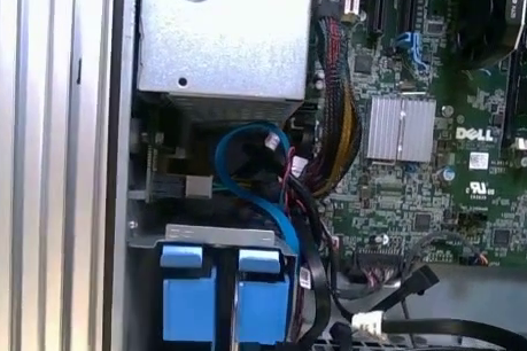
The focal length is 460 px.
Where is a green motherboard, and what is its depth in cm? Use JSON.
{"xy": [525, 205], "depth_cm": 31.8}
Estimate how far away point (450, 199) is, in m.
0.317
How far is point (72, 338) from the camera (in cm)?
34.7
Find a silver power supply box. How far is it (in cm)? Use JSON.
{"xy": [224, 18], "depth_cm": 16.5}
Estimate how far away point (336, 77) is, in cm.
23.4
